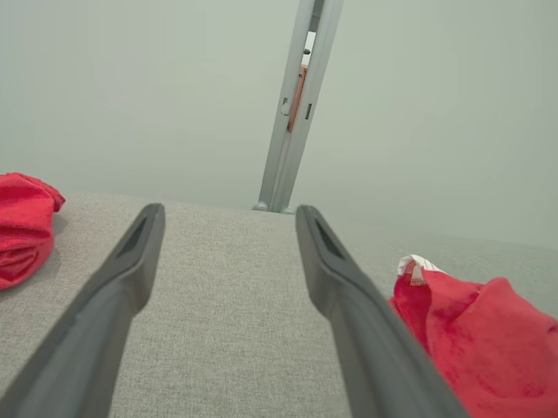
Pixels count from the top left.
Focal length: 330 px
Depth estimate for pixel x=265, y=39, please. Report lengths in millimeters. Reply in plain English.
From the lens, pixel x=265, y=39 is about 663mm away.

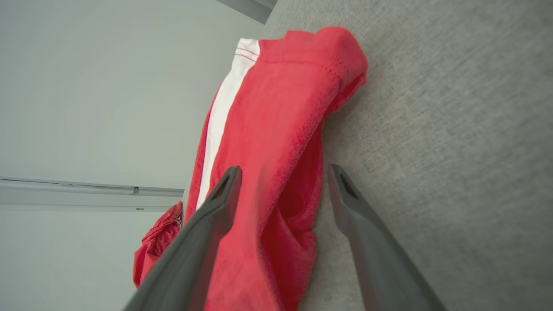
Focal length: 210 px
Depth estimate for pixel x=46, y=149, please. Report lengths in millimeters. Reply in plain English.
From the lens, pixel x=46, y=149 is about 764mm away.

